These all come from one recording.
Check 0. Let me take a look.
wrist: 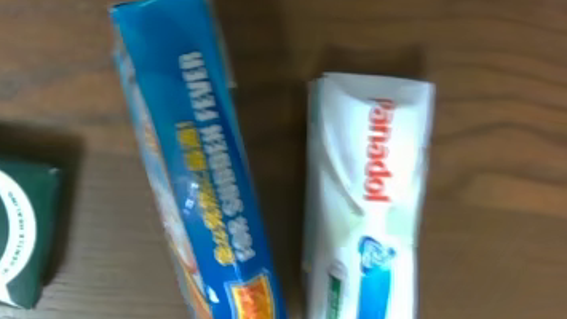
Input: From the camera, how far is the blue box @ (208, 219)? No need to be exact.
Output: Roughly 6 inches
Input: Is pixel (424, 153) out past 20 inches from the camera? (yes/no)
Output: No
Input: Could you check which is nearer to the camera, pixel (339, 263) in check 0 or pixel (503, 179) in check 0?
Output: Pixel (339, 263) in check 0
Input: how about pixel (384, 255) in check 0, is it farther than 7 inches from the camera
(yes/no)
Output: Yes
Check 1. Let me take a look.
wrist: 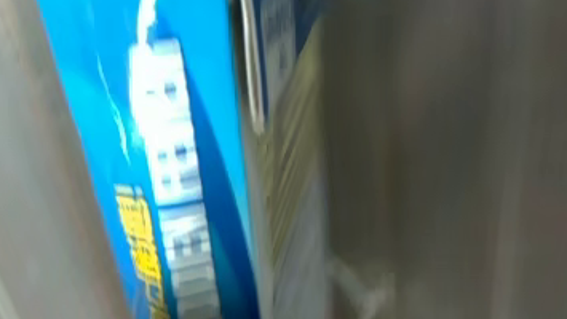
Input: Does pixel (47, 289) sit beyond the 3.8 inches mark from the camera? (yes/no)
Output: Yes
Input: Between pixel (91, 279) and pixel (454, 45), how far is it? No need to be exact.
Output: Roughly 6 inches
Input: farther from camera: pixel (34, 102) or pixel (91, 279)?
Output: Pixel (91, 279)
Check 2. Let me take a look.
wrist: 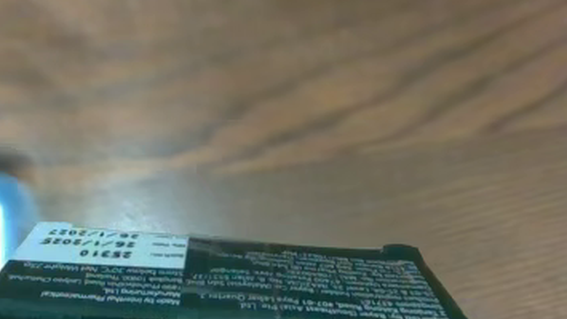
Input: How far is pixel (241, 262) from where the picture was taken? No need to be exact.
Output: Roughly 3 inches
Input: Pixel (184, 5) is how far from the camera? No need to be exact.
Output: Roughly 10 inches
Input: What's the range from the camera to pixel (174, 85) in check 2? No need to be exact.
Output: Roughly 10 inches
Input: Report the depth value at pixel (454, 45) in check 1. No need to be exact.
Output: Roughly 7 inches
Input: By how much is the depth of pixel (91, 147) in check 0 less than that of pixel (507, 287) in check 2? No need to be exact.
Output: 3 inches
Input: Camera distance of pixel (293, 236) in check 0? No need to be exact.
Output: Roughly 10 inches
